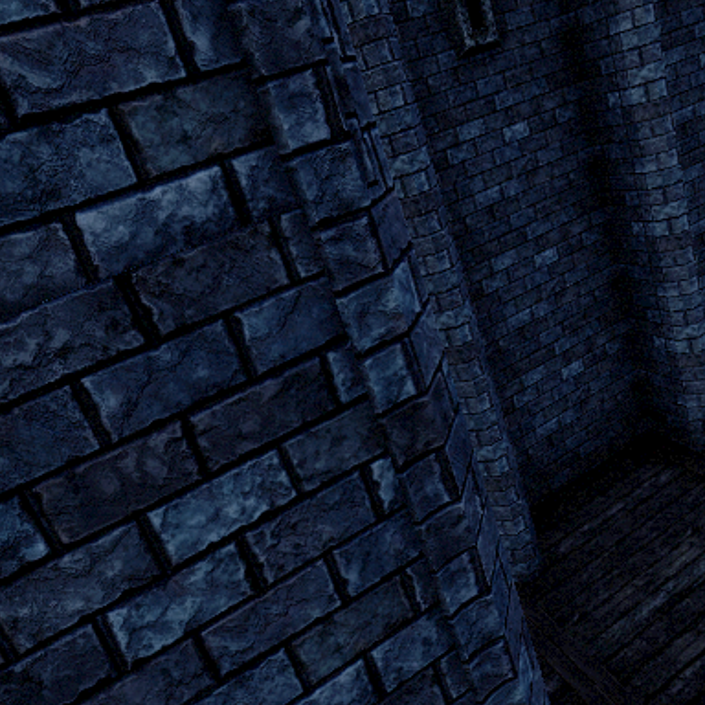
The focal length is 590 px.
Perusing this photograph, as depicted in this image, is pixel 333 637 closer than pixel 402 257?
No

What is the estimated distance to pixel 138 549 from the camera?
152 cm

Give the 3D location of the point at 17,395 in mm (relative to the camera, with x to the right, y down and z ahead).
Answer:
(-735, 85, 1325)

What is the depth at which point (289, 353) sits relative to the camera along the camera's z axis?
5.06 ft

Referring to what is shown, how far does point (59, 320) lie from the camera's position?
4.32 ft

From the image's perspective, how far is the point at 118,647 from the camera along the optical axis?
5.12ft

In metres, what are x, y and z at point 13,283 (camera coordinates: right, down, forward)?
(-0.73, -0.16, 1.27)

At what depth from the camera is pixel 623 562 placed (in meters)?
6.46

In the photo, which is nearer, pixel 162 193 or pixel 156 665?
pixel 162 193

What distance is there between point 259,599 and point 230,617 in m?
0.09

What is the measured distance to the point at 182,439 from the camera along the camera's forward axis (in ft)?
4.90

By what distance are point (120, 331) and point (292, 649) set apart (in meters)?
1.03

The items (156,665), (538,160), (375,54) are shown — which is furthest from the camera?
(538,160)

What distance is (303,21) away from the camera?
134 centimetres

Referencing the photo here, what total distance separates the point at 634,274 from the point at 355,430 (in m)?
6.48

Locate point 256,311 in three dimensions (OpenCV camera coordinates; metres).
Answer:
(-0.24, -0.11, 1.48)

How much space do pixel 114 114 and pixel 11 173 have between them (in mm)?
245

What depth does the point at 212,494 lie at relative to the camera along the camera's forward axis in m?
1.56

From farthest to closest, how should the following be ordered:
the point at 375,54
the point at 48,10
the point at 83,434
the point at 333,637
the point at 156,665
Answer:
the point at 375,54 > the point at 333,637 > the point at 156,665 > the point at 83,434 > the point at 48,10

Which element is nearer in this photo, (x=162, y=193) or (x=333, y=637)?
(x=162, y=193)

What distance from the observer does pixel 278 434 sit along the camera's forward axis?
159cm

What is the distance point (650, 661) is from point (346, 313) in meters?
5.48

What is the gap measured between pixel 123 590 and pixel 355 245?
103cm
